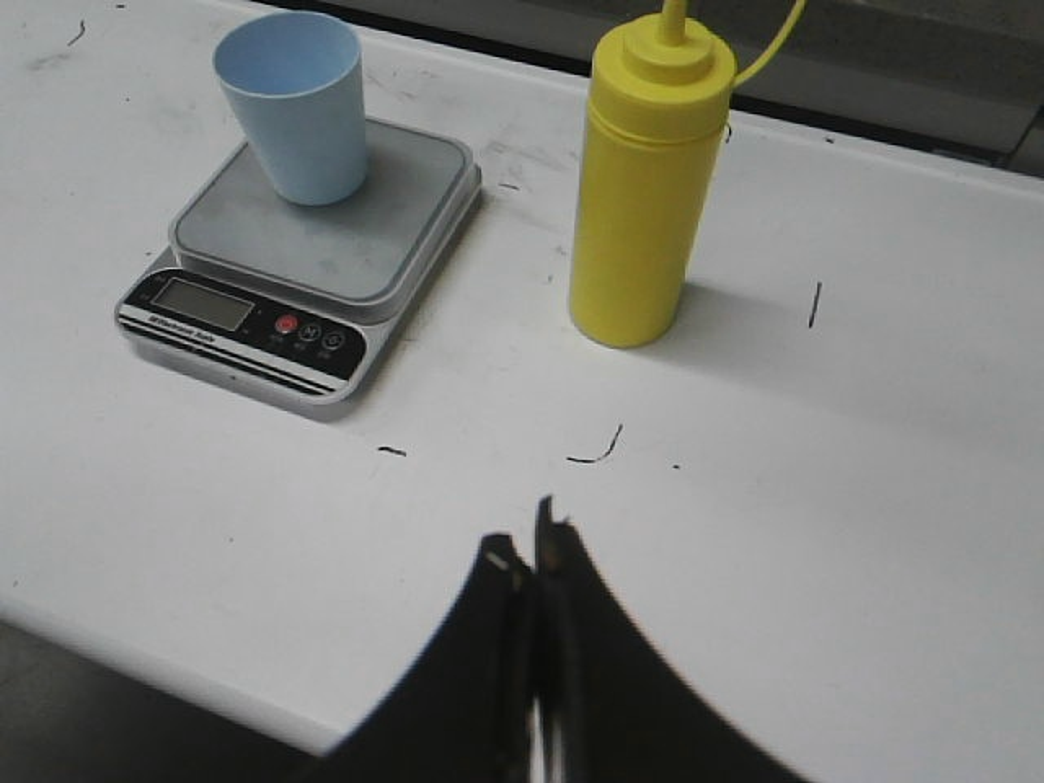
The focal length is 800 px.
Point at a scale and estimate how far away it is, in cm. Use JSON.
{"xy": [273, 300], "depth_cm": 44.9}
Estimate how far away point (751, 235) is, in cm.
51.6
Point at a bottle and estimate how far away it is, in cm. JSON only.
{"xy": [664, 77], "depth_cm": 32.9}
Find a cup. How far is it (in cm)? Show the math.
Pixel: (287, 69)
Endpoints: (233, 112), (362, 104)
Size in the image = sqrt((362 - 233)^2 + (112 - 104)^2) = 129 px
Actual size ≈ 6.5 cm
Distance from the camera = focal length * actual size / size in the image = 800 * 6.5 / 129 = 40.3 cm
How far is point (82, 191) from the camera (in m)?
0.532
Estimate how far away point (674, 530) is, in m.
0.395
